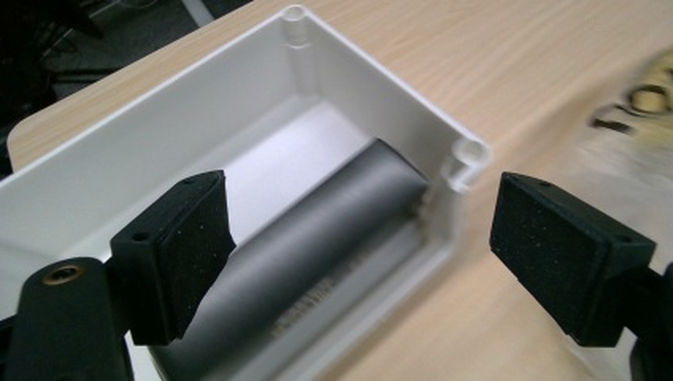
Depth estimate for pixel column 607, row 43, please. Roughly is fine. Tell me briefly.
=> About 33 centimetres from the camera.
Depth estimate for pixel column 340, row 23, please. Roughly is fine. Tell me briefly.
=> About 38 centimetres from the camera.
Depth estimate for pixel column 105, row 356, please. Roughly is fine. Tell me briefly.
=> About 5 centimetres from the camera.
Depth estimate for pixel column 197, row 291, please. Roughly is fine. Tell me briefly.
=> About 8 centimetres from the camera.
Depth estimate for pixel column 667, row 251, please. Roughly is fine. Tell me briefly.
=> About 23 centimetres from the camera.
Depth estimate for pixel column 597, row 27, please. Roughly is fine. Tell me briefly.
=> About 34 centimetres from the camera.
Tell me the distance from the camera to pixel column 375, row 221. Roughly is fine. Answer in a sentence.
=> I'd say 21 centimetres.
